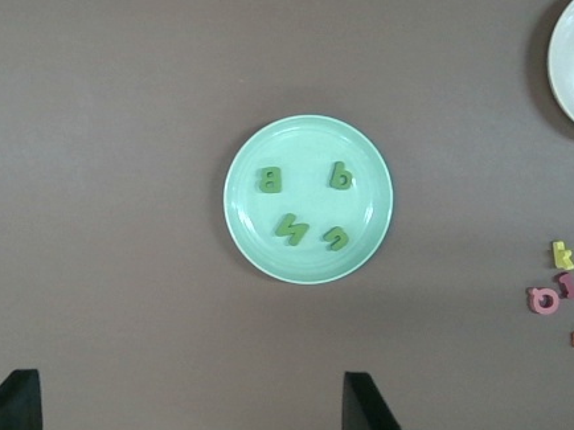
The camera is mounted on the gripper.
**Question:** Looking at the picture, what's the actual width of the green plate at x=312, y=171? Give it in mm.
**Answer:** about 199 millimeters

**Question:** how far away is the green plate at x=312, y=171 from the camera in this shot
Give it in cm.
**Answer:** about 62.6 centimeters

